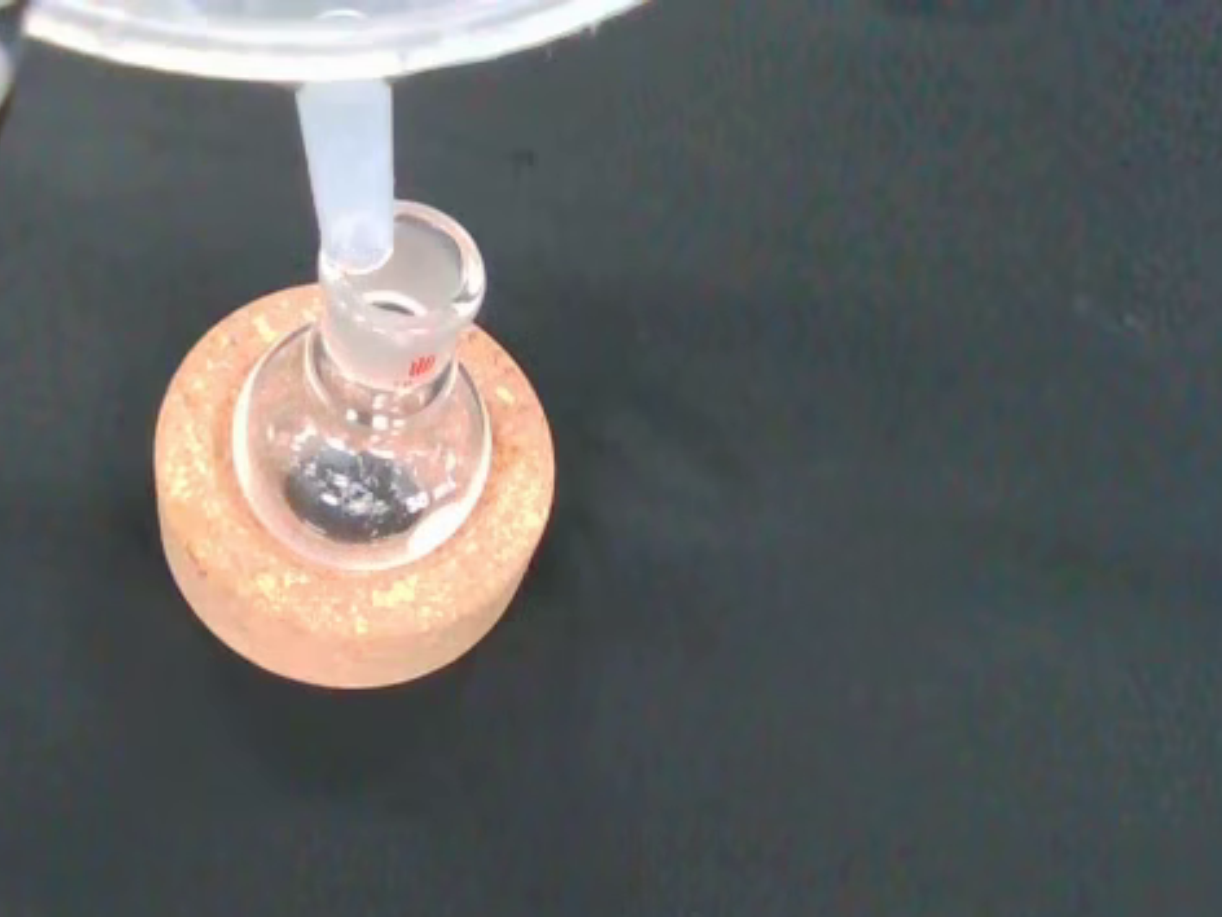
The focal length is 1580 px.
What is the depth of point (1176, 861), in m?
0.336
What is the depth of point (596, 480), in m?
0.348
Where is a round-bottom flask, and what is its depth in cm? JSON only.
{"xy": [361, 428], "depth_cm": 28.2}
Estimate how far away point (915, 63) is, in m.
0.403
